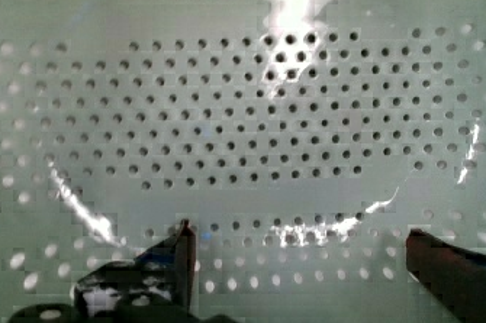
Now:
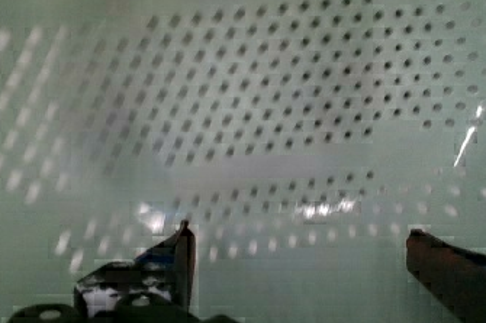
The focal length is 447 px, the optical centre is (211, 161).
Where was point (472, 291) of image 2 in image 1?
on the gripper
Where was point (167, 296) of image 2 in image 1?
on the gripper
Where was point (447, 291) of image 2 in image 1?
on the gripper
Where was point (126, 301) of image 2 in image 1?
on the gripper
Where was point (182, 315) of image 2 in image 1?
on the gripper
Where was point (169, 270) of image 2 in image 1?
on the gripper
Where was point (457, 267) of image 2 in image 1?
on the gripper
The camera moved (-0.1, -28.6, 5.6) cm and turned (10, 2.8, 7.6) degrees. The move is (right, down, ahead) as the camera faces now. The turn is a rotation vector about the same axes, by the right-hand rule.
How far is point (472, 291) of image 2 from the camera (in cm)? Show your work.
In image 1: it moves with the camera, so can't triangulate
Depth by eye ~ 13.1 cm
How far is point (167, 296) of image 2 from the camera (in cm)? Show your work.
In image 1: it moves with the camera, so can't triangulate
Depth by eye ~ 10.8 cm
